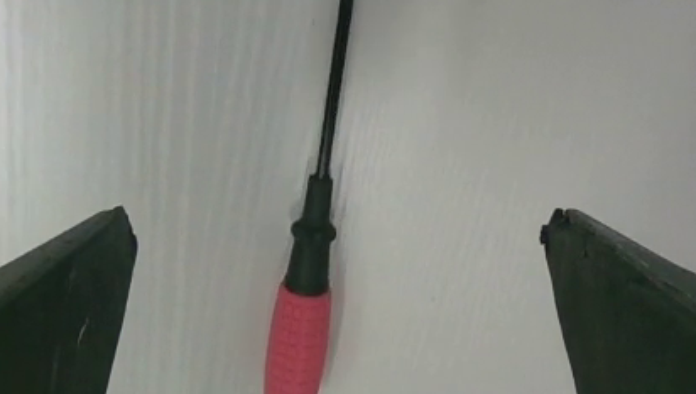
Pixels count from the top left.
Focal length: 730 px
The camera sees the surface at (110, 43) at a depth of 23.5 centimeters.
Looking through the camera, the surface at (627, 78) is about 26.1 centimeters away.
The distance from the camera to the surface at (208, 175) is 25.9 centimeters.
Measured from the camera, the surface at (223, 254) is 27.3 centimeters away.
